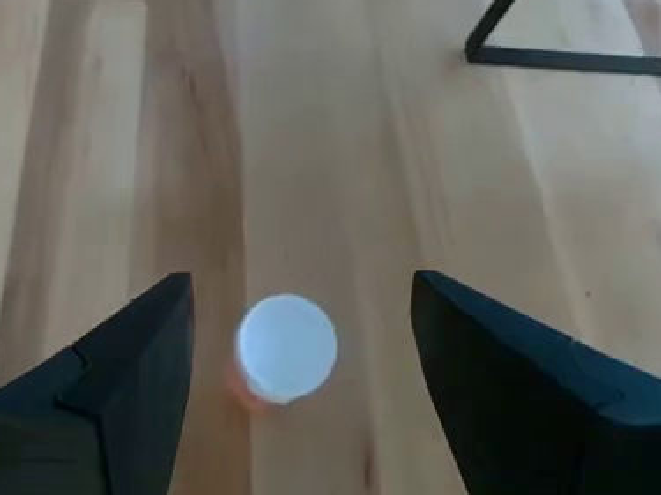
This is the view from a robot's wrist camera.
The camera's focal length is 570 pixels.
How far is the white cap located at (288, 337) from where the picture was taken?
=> 15.0 cm
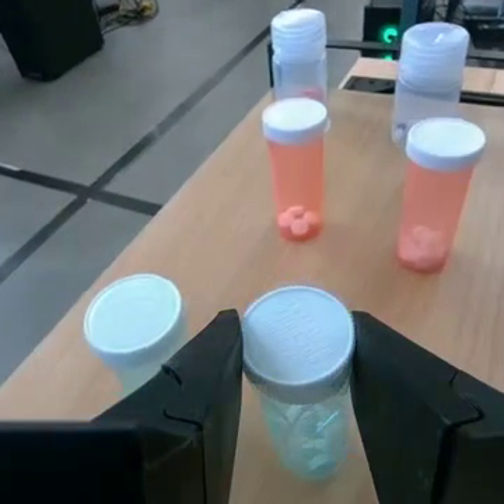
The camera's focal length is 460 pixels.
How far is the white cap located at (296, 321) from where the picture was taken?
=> 10.0 cm
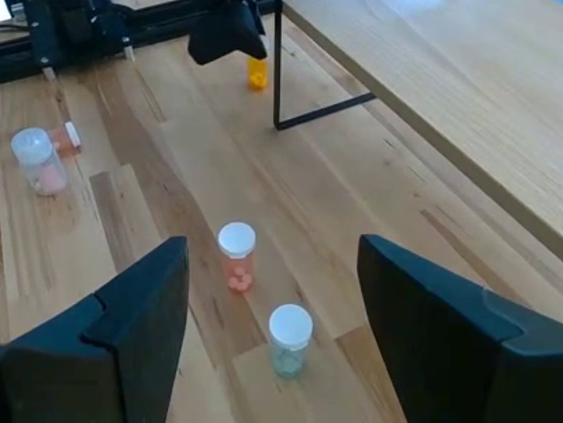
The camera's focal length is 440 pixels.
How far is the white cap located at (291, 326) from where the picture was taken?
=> 26.8 cm
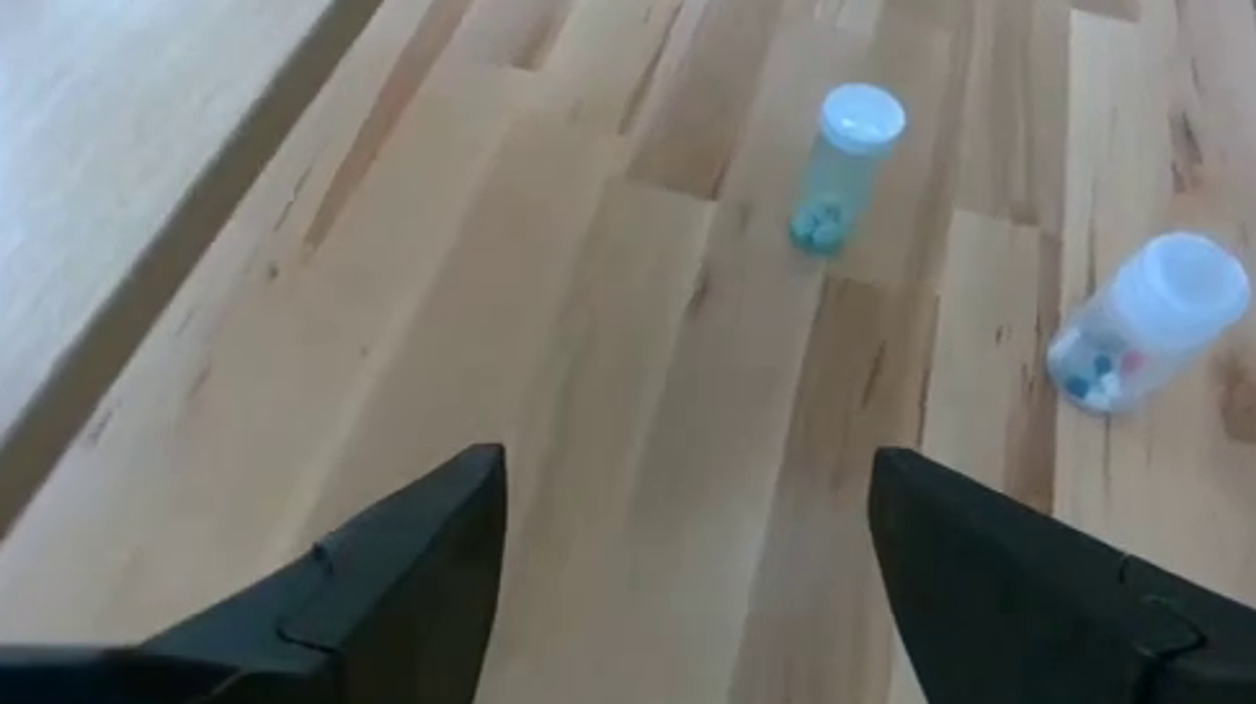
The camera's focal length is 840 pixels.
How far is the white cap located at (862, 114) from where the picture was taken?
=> 26.8 cm
